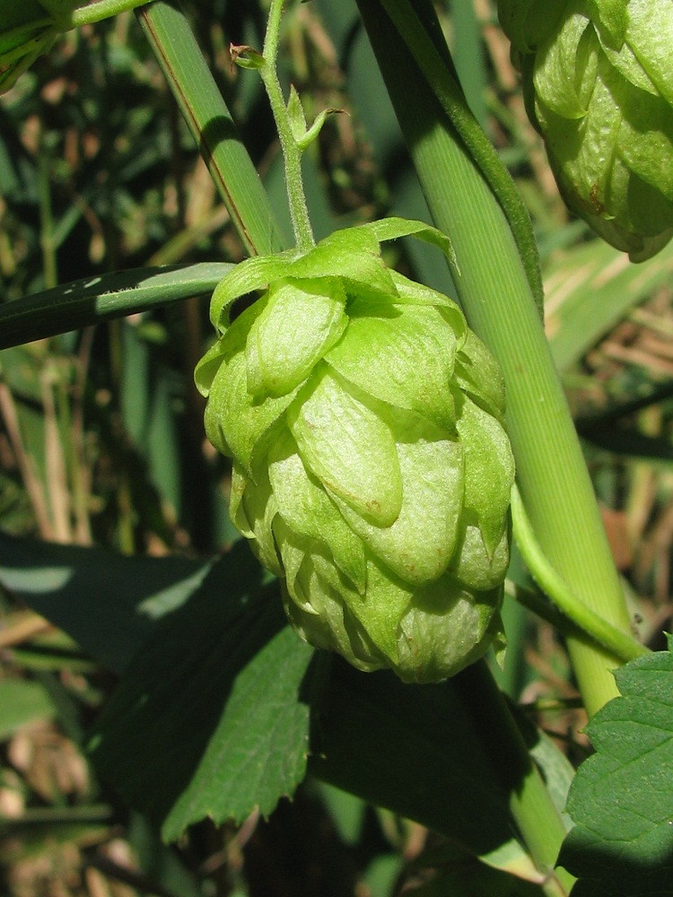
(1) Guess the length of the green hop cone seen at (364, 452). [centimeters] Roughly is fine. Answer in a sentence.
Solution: In real life, the green hop cone seen at (364, 452) is about 3 cm long.
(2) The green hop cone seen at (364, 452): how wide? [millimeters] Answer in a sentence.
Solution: From the image, the width of the green hop cone seen at (364, 452) is estimated at 22 mm.
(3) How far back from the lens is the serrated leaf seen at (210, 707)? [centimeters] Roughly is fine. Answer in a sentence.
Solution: In this image, the depth of the serrated leaf seen at (210, 707) is roughly 16 cm.
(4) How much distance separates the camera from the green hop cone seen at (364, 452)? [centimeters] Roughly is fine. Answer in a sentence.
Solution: The camera is separated from the green hop cone seen at (364, 452) by 11 cm.
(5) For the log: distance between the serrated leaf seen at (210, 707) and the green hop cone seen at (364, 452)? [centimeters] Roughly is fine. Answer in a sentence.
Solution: The segment joining the serrated leaf seen at (210, 707) and the green hop cone seen at (364, 452) has a length of 6 cm.
